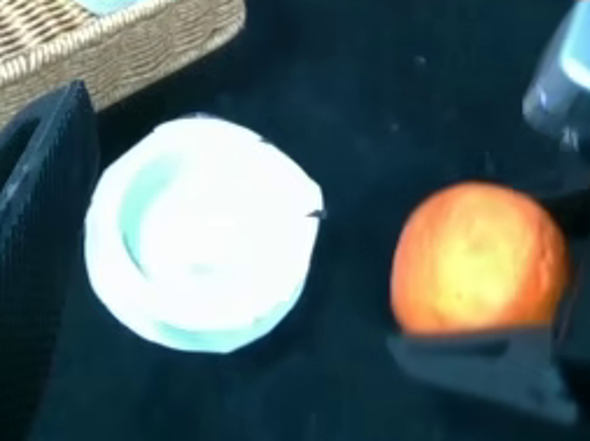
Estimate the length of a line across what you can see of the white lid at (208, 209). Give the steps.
Real size ≈ 10.4 cm
Edges: (163, 346), (237, 124)
Size in the image = √((237 - 163)² + (346 - 124)²) = 234 px
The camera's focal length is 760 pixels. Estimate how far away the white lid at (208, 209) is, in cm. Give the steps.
Depth = focal length · real size / size in the image = 760 · 10.4 / 234 = 33.8 cm
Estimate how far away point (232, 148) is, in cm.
35.2
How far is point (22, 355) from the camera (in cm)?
9.2
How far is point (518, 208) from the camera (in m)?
0.29
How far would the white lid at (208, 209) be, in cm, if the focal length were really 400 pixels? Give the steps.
Depth = focal length · real size / size in the image = 400 · 10.4 / 234 = 17.8 cm
